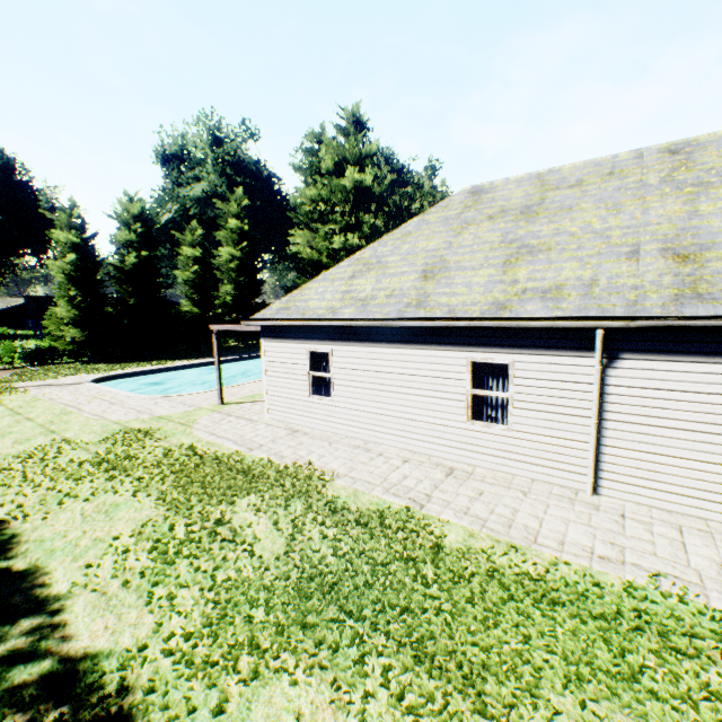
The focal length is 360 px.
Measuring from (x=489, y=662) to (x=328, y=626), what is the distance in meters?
1.76

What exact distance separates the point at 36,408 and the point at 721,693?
1998 centimetres

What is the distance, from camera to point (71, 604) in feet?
15.2

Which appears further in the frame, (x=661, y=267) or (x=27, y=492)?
(x=27, y=492)

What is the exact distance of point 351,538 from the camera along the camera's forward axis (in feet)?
19.2

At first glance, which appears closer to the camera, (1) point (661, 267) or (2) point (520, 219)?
(1) point (661, 267)

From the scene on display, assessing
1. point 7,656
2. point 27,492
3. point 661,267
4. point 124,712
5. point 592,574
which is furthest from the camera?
point 27,492

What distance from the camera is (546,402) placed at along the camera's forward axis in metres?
7.36

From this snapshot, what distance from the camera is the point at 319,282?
11.9 meters

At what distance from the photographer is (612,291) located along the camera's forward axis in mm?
6727

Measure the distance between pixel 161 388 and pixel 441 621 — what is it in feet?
84.2

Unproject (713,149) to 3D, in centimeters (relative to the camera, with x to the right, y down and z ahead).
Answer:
(838, -503, 859)

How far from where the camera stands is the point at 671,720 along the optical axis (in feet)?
10.5

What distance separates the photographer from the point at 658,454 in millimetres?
6410

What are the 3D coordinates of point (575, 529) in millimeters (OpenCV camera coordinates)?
(3544, 2781, 5953)

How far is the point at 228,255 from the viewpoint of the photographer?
3806 centimetres

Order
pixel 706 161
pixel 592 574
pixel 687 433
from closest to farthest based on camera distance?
pixel 592 574
pixel 687 433
pixel 706 161

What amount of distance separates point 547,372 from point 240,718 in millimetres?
6975

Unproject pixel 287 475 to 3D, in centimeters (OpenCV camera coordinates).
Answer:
(-167, 258, 814)

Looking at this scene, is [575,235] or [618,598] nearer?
[618,598]

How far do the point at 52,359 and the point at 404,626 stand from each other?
3499 centimetres

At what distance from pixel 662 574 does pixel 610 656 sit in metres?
1.90

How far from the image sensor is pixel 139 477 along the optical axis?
8.07 meters
